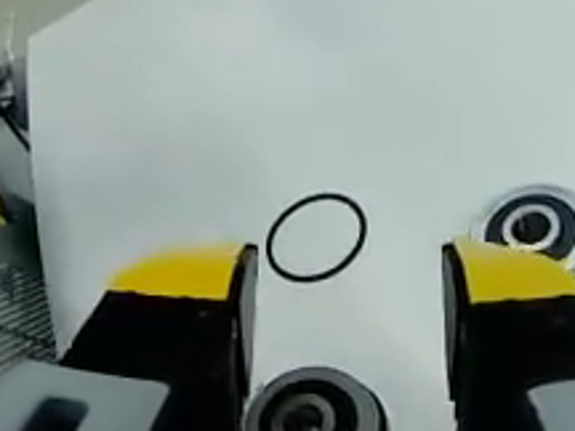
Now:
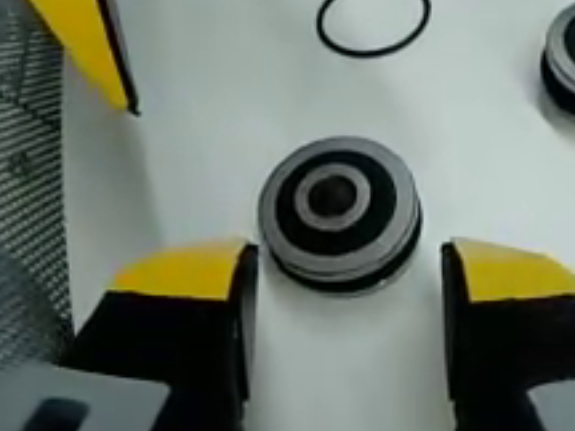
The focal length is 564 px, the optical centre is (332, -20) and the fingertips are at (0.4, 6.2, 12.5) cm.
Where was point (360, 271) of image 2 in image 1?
out of view
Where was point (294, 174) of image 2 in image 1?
[269, 405]
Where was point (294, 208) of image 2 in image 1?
out of view
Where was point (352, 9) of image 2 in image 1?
[296, 234]
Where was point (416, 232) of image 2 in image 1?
out of view
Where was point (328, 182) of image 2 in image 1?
[298, 411]
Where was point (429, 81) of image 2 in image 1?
[375, 292]
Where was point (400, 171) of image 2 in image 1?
[360, 392]
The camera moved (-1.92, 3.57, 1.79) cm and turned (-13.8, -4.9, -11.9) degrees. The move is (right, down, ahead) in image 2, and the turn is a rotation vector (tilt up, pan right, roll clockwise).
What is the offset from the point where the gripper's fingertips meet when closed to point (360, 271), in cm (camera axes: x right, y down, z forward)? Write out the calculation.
In image 1: out of view, so can't triangulate
Depth: about 12.1 cm
Right of the camera: about 0.7 cm
Down from the camera: about 6.9 cm
Offset = (right, down, depth) - fingertips = (0.7, 6.9, 12.1) - (0.4, 6.2, 12.5) = (0.3, 0.7, -0.4) cm
Would the fingertips close on that exact spot? yes
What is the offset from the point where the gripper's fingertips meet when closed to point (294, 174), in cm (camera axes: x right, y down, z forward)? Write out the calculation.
In image 1: (269, 405)
Lens distortion: too large to triangulate
Depth: about 14.2 cm
Right of the camera: about -1.0 cm
Down from the camera: about 5.1 cm
Offset = (right, down, depth) - fingertips = (-1.0, 5.1, 14.2) - (0.4, 6.2, 12.5) = (-1.4, -1.1, 1.7) cm
Would the fingertips close on that exact spot? no
